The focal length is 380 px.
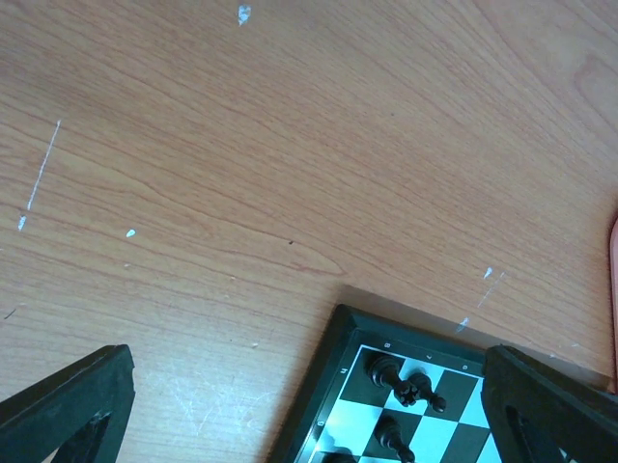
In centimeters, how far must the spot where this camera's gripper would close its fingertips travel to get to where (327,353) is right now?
11.2

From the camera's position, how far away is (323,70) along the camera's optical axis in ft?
0.590

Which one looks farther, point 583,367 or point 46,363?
point 583,367

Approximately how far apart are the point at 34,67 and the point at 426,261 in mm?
210

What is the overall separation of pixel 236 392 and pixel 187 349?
0.037 m

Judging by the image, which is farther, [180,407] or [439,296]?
[439,296]

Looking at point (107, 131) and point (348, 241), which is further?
point (348, 241)

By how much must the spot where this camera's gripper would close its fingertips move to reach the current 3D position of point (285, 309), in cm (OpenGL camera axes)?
(-1.1, -0.6, -10.4)

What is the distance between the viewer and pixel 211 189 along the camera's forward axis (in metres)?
0.173

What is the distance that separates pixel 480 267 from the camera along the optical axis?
0.242 m

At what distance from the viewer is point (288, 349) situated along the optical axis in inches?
8.07

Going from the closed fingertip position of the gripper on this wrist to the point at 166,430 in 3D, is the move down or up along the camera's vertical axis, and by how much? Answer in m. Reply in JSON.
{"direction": "down", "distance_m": 0.066}

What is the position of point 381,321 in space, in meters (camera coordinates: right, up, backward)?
(0.042, -0.049, -0.208)

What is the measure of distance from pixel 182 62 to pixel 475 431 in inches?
10.94

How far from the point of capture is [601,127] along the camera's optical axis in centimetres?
25.3

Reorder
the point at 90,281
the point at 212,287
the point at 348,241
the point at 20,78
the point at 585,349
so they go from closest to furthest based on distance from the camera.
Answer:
1. the point at 20,78
2. the point at 90,281
3. the point at 212,287
4. the point at 348,241
5. the point at 585,349

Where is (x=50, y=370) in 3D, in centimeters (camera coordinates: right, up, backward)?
(-11.3, -6.1, -16.5)

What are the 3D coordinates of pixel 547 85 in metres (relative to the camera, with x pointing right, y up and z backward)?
(0.149, 0.091, -0.229)

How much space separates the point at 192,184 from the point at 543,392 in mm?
148

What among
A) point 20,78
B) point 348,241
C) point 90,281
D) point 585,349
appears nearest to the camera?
point 20,78

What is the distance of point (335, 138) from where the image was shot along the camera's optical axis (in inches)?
7.44

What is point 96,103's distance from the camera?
0.150 m

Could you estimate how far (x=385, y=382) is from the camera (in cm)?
20.0

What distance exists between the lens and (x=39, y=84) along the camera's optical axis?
0.468 feet

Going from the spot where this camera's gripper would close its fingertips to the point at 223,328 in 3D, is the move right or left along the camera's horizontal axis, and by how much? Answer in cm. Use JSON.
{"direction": "left", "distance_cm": 4.2}

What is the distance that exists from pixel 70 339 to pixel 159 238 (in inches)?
2.32

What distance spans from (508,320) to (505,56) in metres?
0.171
